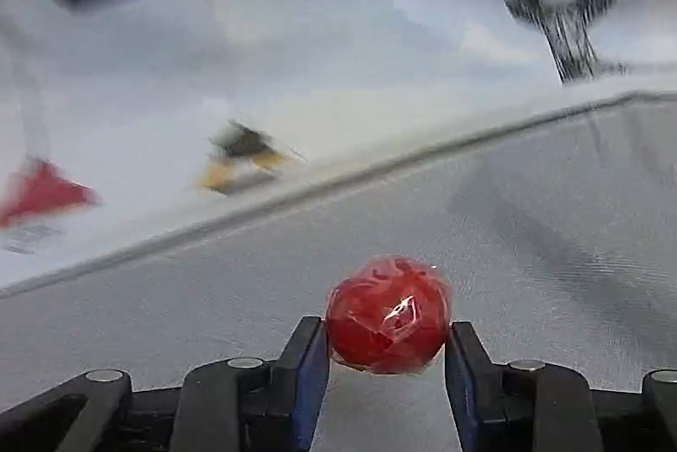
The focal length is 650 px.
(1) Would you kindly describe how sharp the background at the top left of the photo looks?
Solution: The background at the top left is noticeably blurred.
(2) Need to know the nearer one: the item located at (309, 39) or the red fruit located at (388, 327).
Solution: The nearer one is the red fruit.
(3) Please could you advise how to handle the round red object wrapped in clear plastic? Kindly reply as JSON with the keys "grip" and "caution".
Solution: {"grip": "Hold it gently from both sides with even pressure", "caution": "Avoid squeezing hard, as the shiny wrapping may slip or tear"}
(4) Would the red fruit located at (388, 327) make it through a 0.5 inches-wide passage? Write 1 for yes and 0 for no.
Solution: 0
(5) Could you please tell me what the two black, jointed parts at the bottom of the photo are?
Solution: Gripper fingers
